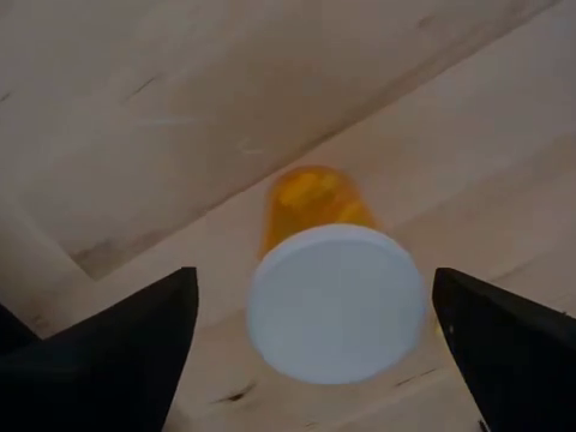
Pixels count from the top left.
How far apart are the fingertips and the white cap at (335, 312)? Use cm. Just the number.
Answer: 1.5
